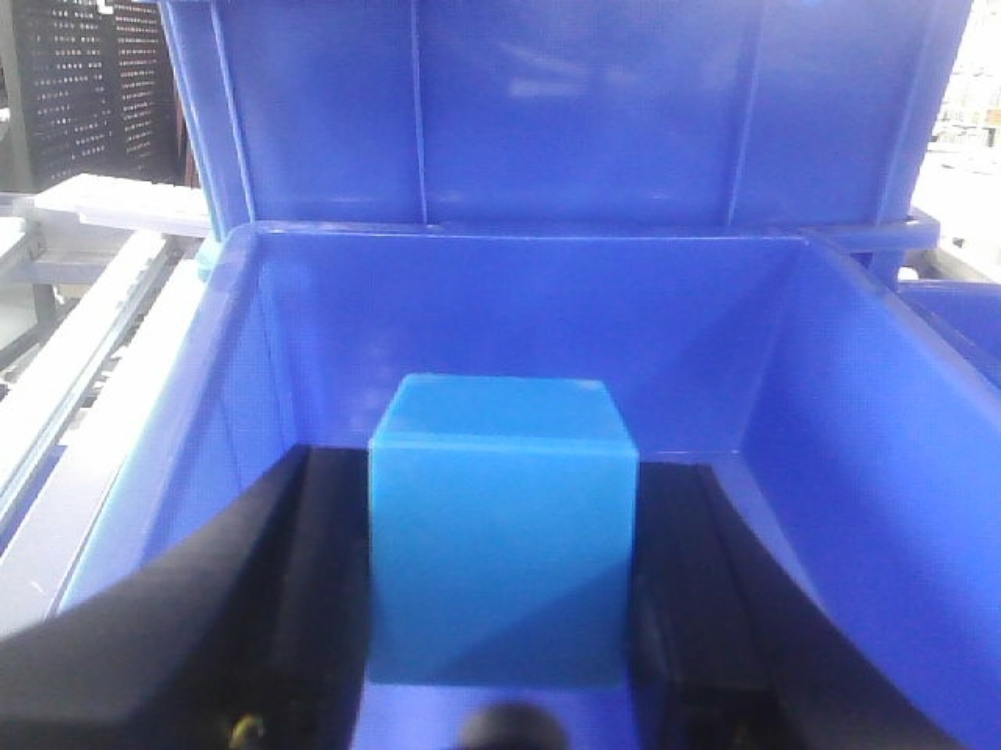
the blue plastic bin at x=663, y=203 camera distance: 48 cm
